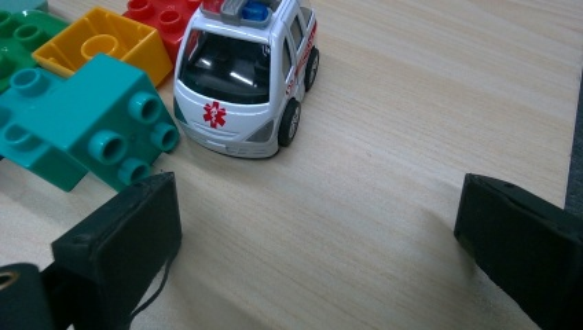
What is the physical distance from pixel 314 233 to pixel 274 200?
0.018m

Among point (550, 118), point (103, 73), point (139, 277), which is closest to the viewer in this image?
point (139, 277)

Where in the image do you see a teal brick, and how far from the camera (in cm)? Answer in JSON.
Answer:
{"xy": [76, 120], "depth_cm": 8.2}

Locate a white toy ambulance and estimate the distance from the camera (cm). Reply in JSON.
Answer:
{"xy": [248, 76], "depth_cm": 9.5}

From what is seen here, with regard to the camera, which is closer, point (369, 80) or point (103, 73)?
point (103, 73)

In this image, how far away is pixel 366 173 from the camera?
0.109 m

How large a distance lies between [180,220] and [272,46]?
60 mm

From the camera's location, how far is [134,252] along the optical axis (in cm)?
6.3

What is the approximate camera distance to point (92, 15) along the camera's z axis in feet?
0.383

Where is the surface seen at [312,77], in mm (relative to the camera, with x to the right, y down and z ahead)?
(9, -36, 124)

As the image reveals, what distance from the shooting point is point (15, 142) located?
89 mm

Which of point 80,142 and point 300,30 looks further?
point 300,30

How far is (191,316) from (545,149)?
13.8 centimetres

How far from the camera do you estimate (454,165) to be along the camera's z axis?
110mm

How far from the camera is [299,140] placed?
116 mm

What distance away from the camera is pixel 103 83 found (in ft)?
0.289

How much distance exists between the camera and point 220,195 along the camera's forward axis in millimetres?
105

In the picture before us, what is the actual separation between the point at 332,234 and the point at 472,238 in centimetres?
4.0

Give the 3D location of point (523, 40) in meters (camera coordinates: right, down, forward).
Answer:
(0.111, -0.059, 0.142)
